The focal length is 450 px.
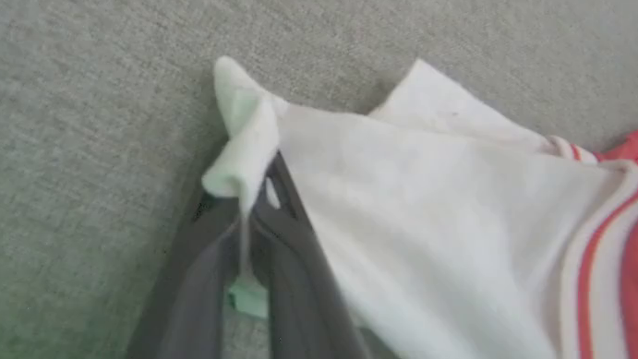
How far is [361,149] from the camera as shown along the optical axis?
0.12m

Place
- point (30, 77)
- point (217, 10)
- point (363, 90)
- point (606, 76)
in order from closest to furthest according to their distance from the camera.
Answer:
1. point (30, 77)
2. point (217, 10)
3. point (363, 90)
4. point (606, 76)

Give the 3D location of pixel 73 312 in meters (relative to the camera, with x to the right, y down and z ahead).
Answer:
(-0.045, 0.025, 0.080)

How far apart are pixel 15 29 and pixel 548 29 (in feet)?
0.65

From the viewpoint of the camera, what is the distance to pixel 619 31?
0.25m

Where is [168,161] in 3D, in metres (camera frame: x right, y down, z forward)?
(-0.032, -0.004, 0.093)

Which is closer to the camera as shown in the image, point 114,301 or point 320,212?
point 114,301

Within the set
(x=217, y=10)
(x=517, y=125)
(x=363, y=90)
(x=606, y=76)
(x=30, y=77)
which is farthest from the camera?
(x=606, y=76)

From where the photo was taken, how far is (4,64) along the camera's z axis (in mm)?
75

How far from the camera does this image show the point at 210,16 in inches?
4.04

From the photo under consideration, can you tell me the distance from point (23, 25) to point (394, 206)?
0.10 m

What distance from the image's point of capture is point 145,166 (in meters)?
0.09

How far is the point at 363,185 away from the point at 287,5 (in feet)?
0.17

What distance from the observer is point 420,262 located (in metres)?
0.12

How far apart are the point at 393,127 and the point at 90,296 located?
3.44 inches

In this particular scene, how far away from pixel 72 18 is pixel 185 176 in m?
0.04

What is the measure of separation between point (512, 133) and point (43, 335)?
151 millimetres

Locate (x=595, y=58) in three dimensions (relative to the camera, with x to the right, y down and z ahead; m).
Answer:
(0.125, -0.056, 0.226)

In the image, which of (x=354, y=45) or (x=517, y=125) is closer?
(x=354, y=45)

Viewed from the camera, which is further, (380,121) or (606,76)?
(606,76)

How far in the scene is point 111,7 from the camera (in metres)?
0.09

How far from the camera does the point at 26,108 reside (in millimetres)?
77

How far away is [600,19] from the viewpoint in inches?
9.28
